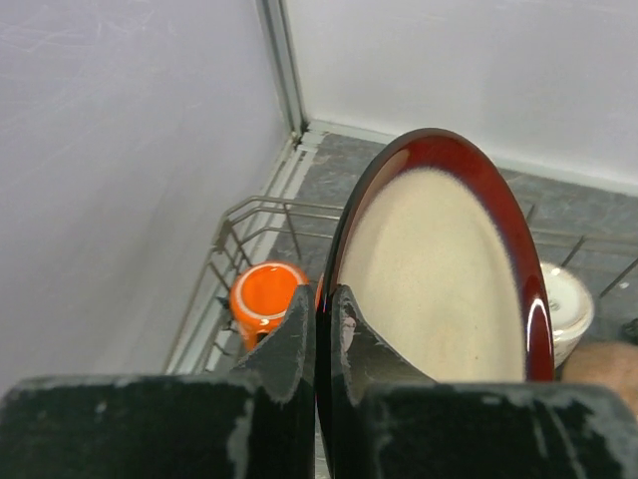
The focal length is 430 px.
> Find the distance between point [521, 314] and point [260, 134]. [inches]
20.1 inches.
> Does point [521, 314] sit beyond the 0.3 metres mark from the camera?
No.
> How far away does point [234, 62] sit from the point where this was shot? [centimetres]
55.5 centimetres.
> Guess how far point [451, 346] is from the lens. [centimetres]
20.8 centimetres.
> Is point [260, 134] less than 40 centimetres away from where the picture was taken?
No.
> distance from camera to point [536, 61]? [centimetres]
52.7 centimetres.
